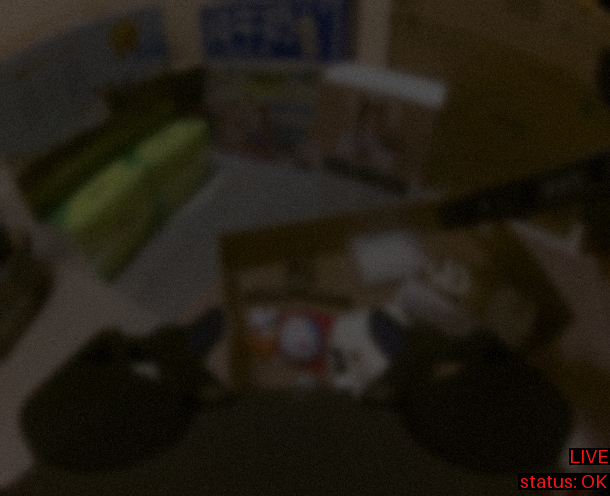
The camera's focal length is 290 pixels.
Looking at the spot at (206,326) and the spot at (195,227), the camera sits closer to the spot at (206,326).
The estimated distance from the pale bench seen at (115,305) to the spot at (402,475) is 34 cm.
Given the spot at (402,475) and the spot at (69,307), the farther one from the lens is the spot at (69,307).
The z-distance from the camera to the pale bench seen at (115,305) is 28 cm.
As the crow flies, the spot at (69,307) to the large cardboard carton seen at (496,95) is 62 cm.
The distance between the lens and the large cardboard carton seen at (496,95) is 28 cm.
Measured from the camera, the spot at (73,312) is 26 cm away.
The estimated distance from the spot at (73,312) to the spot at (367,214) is 37 cm.
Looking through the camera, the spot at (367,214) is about 30 cm away.
